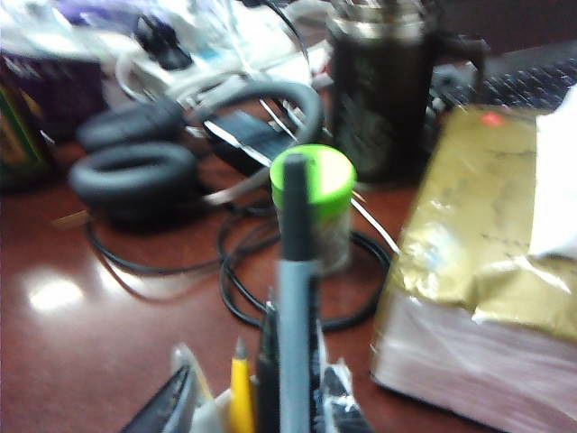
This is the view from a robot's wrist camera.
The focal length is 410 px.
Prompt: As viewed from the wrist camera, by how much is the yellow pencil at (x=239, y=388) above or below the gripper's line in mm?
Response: 20 mm down

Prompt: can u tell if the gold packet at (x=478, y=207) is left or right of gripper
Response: right

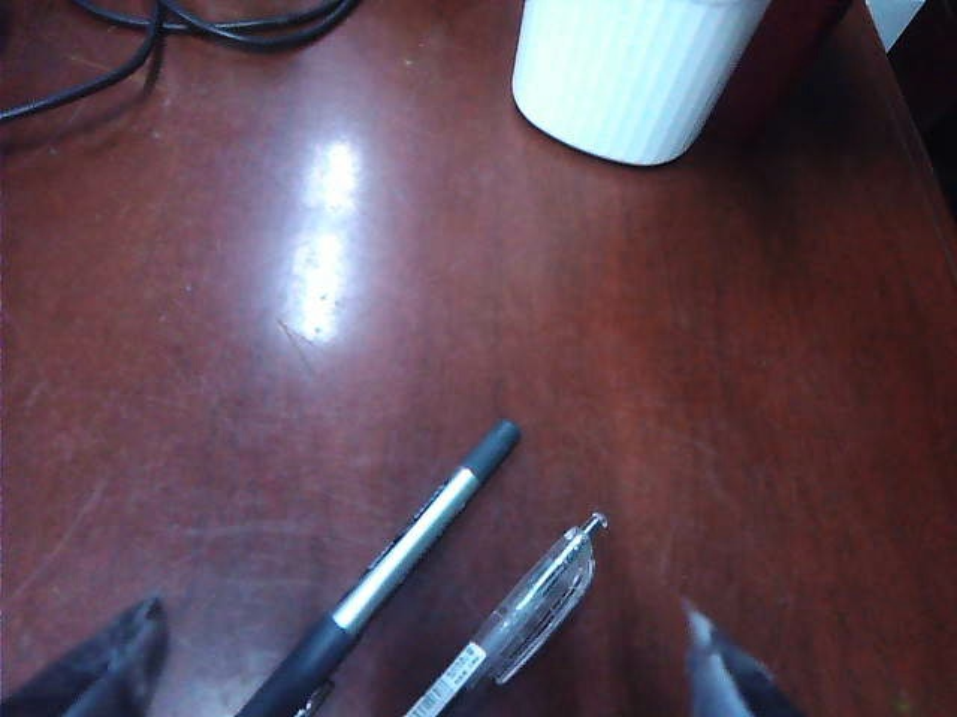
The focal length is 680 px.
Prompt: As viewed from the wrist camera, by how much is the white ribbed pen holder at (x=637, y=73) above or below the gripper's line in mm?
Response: 50 mm up

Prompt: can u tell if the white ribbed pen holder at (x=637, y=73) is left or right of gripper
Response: right

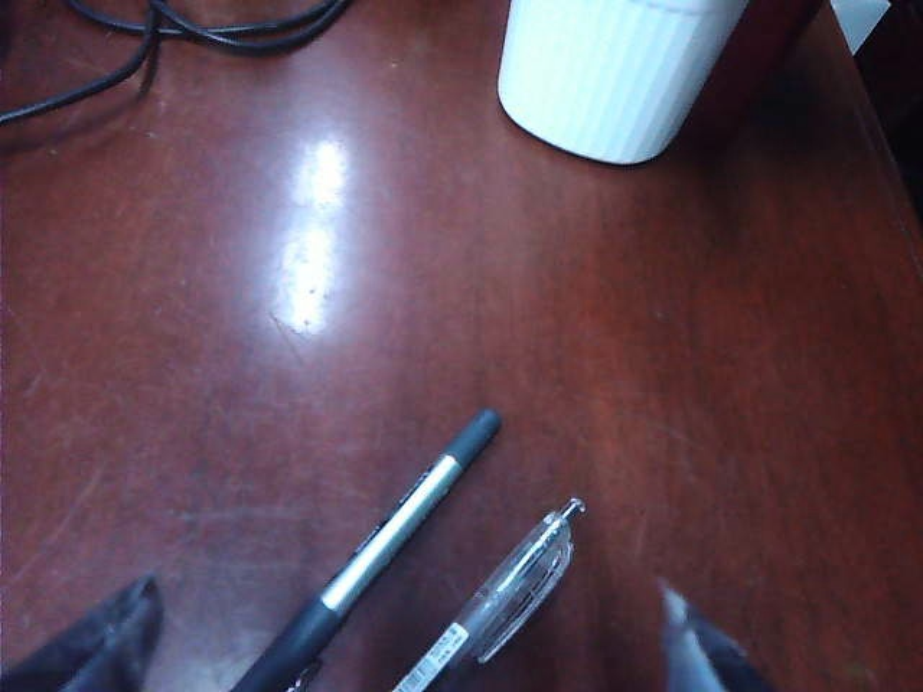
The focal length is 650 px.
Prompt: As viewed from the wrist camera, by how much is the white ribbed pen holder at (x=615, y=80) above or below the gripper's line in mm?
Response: 46 mm up

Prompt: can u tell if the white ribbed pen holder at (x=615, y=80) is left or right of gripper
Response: right

